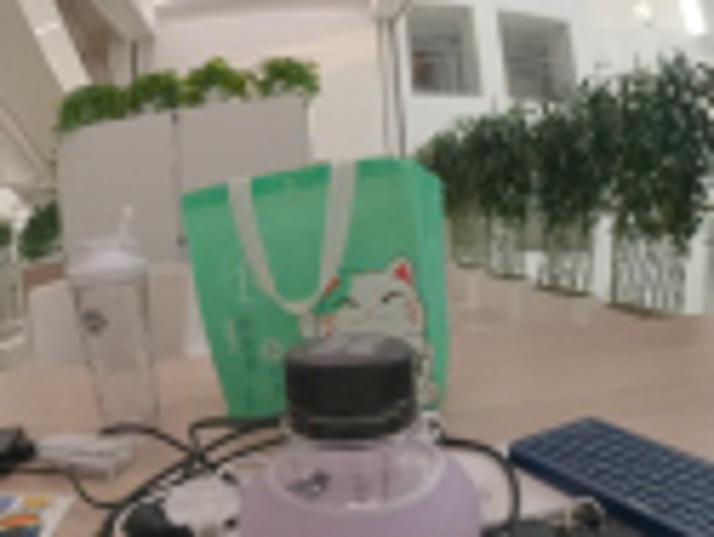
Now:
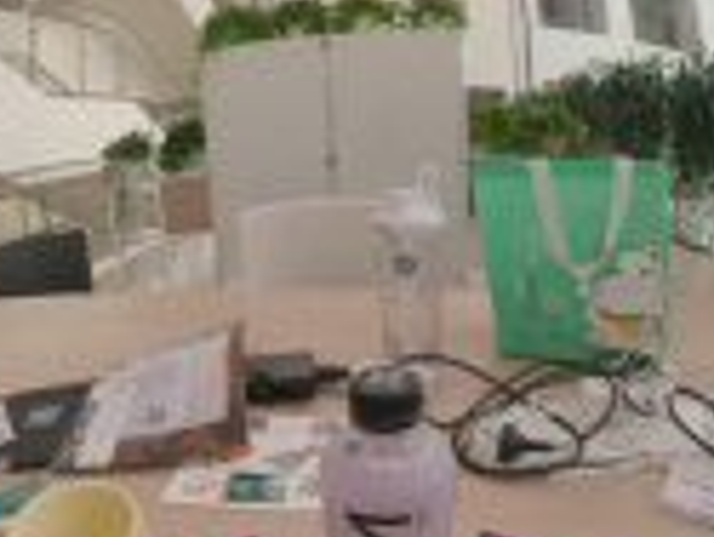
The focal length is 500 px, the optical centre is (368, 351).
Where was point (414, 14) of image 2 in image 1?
[265, 83]
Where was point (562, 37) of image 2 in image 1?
[435, 102]
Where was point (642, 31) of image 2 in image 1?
[516, 88]
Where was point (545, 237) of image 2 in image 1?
[254, 270]
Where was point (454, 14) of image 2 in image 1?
[304, 80]
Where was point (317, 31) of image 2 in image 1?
[168, 106]
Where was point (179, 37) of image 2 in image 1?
[58, 120]
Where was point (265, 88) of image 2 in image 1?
[117, 168]
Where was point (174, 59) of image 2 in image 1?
[46, 143]
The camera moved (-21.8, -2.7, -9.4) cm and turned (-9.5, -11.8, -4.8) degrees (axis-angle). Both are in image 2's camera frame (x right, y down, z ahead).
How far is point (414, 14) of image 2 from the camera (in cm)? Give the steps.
Match in image 1: (265, 83)
Lens distortion: too large to triangulate
Depth by eye ≈ 251.7 cm
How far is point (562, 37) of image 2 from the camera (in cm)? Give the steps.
Match in image 1: (435, 102)
Lens distortion: too large to triangulate
Depth by eye ≈ 553.8 cm
